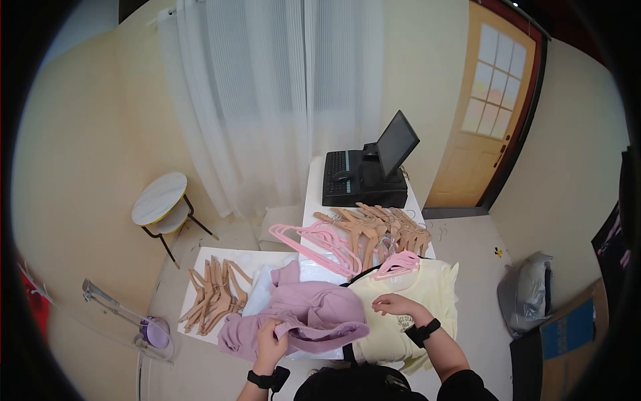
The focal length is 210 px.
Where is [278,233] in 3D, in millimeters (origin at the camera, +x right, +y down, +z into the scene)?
(-199, 161, 895)

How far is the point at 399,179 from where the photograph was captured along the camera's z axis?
3.062ft

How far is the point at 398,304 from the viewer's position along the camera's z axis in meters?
0.436

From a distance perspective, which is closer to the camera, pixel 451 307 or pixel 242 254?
pixel 451 307

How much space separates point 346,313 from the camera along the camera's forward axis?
1.875 feet

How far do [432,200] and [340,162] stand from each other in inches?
43.40

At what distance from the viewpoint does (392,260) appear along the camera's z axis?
71.6 cm

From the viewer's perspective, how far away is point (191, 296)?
716 mm

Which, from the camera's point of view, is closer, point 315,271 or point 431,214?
point 315,271

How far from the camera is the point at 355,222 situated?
0.848 meters

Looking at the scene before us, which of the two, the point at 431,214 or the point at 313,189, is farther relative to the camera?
the point at 431,214

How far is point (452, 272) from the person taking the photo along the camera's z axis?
2.141ft

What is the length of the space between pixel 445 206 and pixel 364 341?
168.7 cm

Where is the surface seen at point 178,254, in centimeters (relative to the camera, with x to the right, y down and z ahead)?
(-131.9, 51.7, 148.2)

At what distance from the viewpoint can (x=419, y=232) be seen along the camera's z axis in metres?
0.813

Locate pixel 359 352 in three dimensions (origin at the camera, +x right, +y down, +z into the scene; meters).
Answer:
(0.118, 0.496, 0.517)

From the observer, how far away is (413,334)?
386mm

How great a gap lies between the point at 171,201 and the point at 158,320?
923 millimetres

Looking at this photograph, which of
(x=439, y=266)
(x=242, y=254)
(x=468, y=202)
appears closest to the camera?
(x=439, y=266)

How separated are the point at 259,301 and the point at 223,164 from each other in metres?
0.945

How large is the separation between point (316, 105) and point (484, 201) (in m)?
1.961

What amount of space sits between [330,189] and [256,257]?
18.91 inches

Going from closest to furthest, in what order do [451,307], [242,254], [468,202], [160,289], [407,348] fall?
[407,348] < [451,307] < [242,254] < [160,289] < [468,202]
